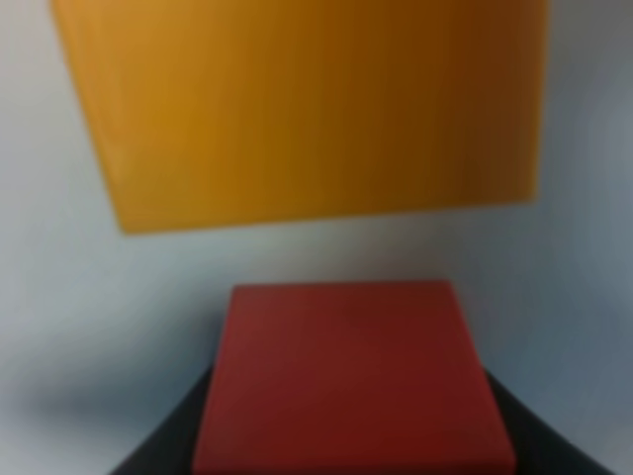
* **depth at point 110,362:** 12.2 cm
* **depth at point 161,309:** 11.7 cm
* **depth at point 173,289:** 11.5 cm
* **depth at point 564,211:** 11.1 cm
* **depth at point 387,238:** 11.3 cm
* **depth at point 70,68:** 9.3 cm
